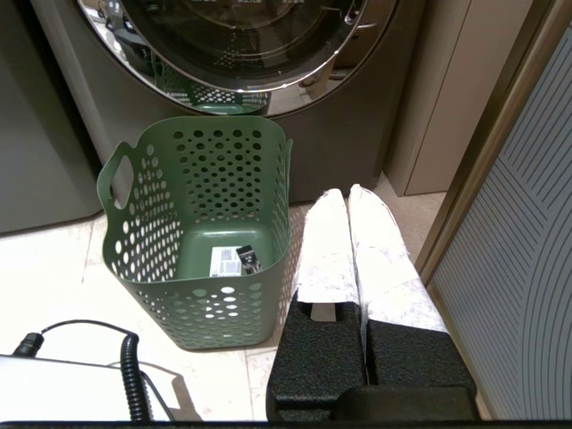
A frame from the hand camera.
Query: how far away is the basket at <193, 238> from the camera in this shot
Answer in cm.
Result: 94.2 cm
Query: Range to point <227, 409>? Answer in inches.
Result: 27.1 in
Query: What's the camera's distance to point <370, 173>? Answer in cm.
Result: 100.4 cm
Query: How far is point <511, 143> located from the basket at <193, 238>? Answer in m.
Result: 0.710 m
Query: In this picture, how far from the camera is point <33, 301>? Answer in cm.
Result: 84.1 cm
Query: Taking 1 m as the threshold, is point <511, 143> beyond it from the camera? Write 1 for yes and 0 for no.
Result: 0
